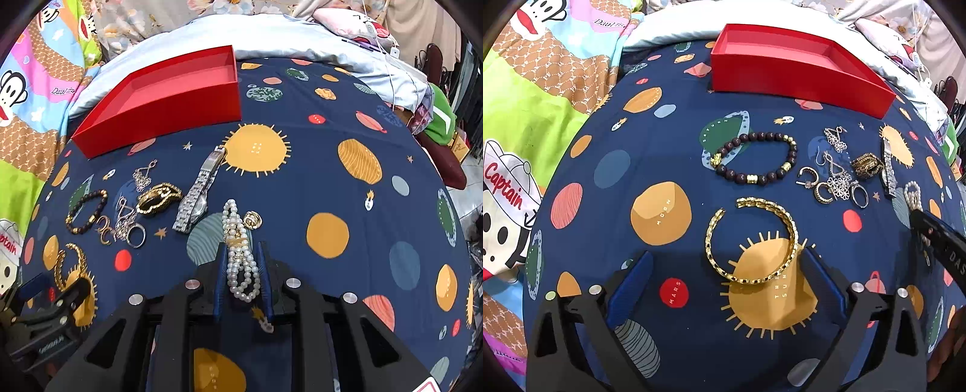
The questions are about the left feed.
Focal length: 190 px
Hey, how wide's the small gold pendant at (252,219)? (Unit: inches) 0.6
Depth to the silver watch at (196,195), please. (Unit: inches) 5.8
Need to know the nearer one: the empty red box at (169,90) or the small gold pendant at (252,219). small gold pendant
